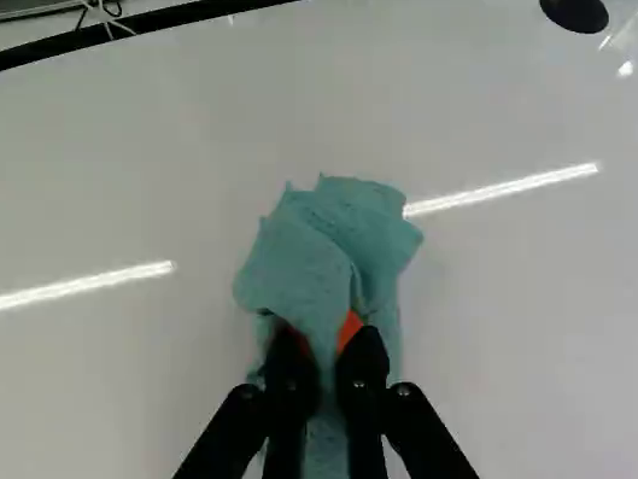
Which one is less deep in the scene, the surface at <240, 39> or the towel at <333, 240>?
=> The towel at <333, 240>, I think.
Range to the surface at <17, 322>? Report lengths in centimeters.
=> Close to 24.1 cm.
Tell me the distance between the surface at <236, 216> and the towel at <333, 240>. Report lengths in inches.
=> 6.3 in
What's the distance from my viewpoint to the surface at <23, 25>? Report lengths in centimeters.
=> 37.5 cm or so.
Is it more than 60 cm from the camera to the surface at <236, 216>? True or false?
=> False.
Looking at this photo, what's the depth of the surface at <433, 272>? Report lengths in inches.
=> Roughly 10.0 in.
